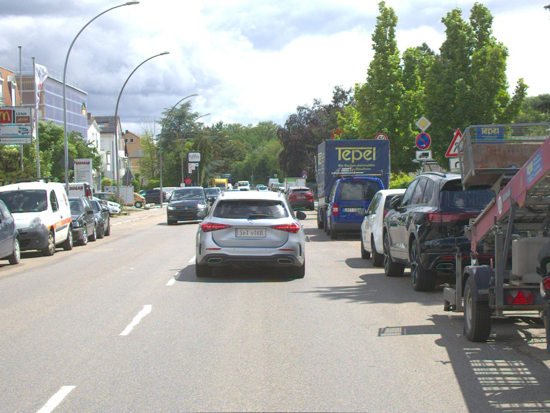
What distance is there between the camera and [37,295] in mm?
17289

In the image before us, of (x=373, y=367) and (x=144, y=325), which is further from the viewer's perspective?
(x=144, y=325)

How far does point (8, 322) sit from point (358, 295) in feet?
17.5

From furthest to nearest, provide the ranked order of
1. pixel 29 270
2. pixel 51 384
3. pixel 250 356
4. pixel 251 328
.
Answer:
pixel 29 270 > pixel 251 328 > pixel 250 356 > pixel 51 384

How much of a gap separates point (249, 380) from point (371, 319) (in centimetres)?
446

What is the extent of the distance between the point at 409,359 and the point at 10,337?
13.9ft

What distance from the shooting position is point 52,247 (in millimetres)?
27826

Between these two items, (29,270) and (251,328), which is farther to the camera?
(29,270)

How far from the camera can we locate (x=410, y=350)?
11.2 m

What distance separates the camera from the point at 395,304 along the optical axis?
1534 cm

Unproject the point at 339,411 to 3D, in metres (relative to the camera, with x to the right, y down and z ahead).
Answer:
(0.45, 1.41, 8.14)

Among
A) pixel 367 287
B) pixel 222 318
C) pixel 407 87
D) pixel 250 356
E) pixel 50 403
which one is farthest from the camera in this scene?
pixel 407 87

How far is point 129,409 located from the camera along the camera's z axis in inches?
321

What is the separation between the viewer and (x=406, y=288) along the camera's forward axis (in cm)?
1780

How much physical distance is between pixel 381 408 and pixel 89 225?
25.5 meters

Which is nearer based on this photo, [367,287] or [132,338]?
[132,338]

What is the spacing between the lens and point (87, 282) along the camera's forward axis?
19.0 metres

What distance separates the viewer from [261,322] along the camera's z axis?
1330 centimetres

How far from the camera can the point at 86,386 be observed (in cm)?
904

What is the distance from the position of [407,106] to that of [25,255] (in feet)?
127

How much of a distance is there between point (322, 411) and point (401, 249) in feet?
37.3

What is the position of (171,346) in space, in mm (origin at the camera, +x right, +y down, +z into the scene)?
(-997, 1325, 11271)

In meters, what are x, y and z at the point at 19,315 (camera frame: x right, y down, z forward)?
(-3.06, 1.30, 14.10)
